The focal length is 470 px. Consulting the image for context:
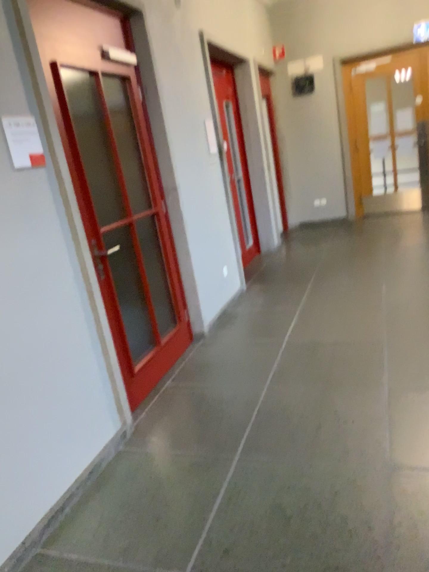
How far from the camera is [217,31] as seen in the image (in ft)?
15.6

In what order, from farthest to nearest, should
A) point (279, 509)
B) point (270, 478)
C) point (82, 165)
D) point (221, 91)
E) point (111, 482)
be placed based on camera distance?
point (221, 91)
point (82, 165)
point (111, 482)
point (270, 478)
point (279, 509)

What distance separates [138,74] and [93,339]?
1854 millimetres

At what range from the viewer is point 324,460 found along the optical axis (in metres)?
2.11

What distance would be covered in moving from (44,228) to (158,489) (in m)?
1.28

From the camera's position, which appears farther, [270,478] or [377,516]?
[270,478]

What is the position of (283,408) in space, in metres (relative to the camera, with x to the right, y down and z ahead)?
(0.38, 0.69, 2.54)

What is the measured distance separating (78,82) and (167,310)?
170 centimetres

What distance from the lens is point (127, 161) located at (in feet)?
10.5

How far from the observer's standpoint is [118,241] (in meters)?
2.91

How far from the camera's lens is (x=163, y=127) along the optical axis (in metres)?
3.37

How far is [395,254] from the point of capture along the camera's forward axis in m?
4.82

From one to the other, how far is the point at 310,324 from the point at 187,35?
2.62m

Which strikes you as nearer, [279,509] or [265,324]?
[279,509]

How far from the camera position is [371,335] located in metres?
3.18

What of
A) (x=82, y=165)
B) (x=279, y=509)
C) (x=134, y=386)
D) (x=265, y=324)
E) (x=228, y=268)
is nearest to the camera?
(x=279, y=509)

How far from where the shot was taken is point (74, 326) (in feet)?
7.48

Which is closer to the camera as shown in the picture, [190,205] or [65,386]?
[65,386]

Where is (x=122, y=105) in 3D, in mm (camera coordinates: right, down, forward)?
(-607, -1172, 3170)

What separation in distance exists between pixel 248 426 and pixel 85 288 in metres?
1.10

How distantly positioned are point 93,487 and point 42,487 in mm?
276

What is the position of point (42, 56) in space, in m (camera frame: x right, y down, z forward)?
(-0.78, -1.02, 2.16)

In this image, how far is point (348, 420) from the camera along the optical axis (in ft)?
7.69
